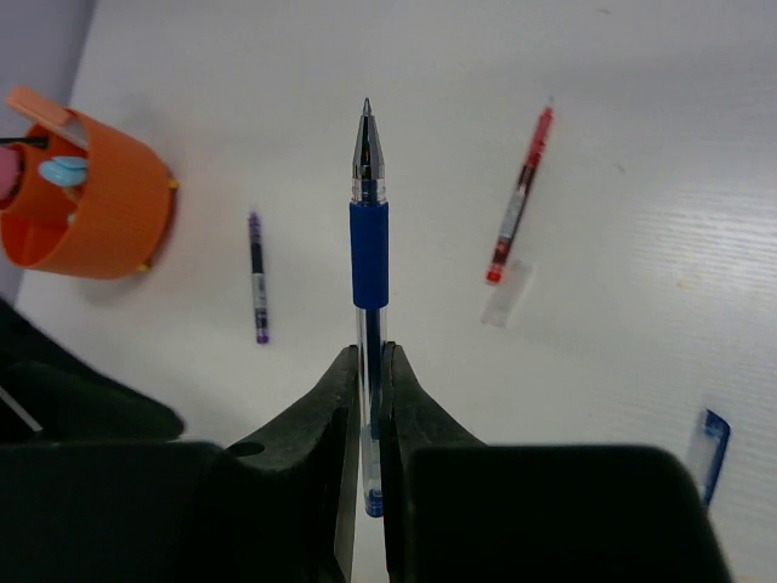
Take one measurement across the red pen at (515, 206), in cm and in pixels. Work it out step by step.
True span ≈ 12.5 cm
Edges: (490, 283), (552, 100)
Span in the image = √((552 - 490)² + (283 - 100)²) = 193 px
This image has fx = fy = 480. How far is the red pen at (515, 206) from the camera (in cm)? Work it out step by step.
Distance = focal length × true span / span in the image = 480 × 12.5 / 193 = 31.1 cm
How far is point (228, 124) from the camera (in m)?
0.46
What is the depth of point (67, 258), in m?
0.41
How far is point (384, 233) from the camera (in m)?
0.13
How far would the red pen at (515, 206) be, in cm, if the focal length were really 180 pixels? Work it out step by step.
Distance = focal length × true span / span in the image = 180 × 12.5 / 193 = 11.7 cm
